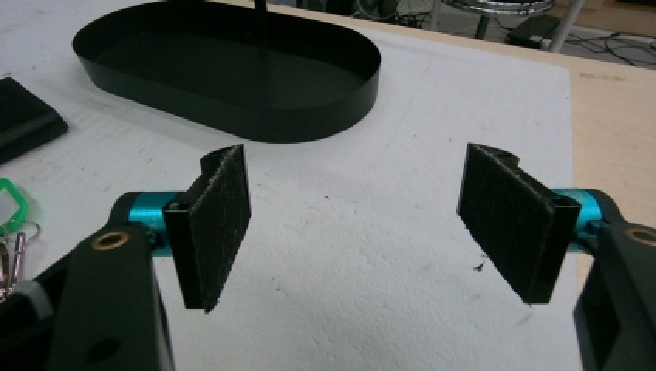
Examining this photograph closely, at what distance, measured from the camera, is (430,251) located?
182 mm

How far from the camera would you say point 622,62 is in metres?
1.609

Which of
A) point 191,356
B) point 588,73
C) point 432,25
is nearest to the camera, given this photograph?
point 191,356

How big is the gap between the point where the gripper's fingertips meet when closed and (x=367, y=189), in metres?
0.103

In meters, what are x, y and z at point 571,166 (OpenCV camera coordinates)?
(0.167, -0.013, 0.228)

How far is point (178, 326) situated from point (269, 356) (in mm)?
46

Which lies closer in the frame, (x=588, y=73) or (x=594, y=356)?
(x=594, y=356)

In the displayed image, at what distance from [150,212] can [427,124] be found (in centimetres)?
22.5

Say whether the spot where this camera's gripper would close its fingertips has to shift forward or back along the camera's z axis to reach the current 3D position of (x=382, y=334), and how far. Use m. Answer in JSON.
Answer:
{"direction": "forward", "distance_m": 0.039}

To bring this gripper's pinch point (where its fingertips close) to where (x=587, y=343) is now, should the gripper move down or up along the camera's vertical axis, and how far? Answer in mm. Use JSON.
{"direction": "down", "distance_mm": 27}

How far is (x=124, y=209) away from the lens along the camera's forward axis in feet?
0.267

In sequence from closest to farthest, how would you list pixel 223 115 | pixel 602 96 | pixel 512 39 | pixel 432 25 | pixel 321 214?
pixel 321 214 < pixel 223 115 < pixel 602 96 < pixel 432 25 < pixel 512 39

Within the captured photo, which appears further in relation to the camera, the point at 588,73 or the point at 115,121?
the point at 588,73

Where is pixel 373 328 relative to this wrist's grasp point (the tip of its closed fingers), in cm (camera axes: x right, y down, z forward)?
(1.2, 5.9, 4.1)

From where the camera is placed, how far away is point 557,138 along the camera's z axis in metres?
0.250

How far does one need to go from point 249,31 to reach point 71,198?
248 mm

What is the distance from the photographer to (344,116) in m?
0.246

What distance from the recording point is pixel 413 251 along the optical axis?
0.182 metres

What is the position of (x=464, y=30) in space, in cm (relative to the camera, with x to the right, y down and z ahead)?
(73.5, -83.2, 179.2)

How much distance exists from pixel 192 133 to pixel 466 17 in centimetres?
207.5

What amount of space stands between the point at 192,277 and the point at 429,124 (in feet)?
0.744

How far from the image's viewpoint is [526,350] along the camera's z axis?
147 millimetres

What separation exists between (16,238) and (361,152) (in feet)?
0.683

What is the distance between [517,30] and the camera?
1.776m

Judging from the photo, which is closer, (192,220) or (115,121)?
(192,220)

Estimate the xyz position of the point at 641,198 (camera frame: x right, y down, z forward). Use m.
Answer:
(0.197, 0.008, 0.210)

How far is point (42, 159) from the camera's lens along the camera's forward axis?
236 mm
